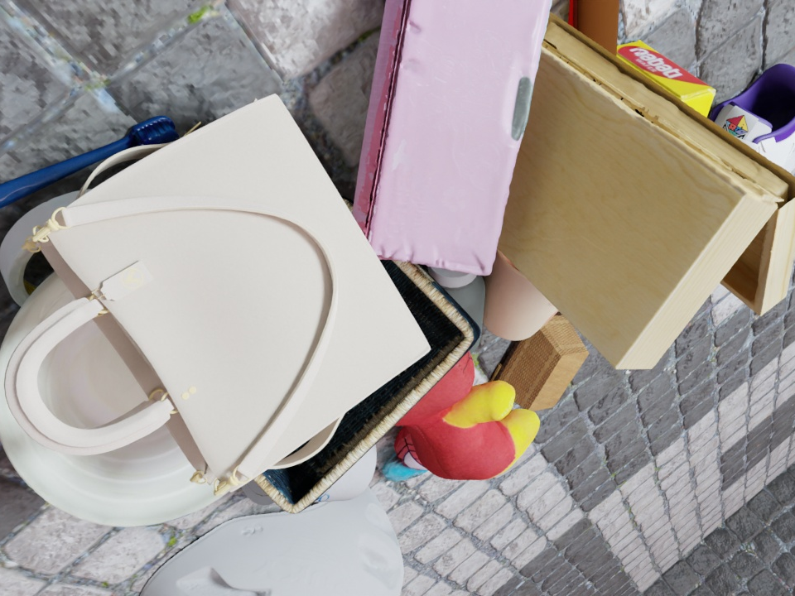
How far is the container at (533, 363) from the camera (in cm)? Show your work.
Endpoints: (568, 321), (516, 402)
True span ≈ 11.0 cm
Span in the image = sqrt((568 - 516)^2 + (402 - 321)^2) = 96 px
Focal length ≈ 760 px
Depth = focal length * true span / span in the image = 760 * 11.0 / 96 = 87.1 cm
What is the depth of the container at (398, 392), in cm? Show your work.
Endpoints: (428, 276), (288, 512)
True span ≈ 20.2 cm
Span in the image = sqrt((428 - 288)^2 + (512 - 276)^2) = 274 px
Depth = focal length * true span / span in the image = 760 * 20.2 / 274 = 56.0 cm
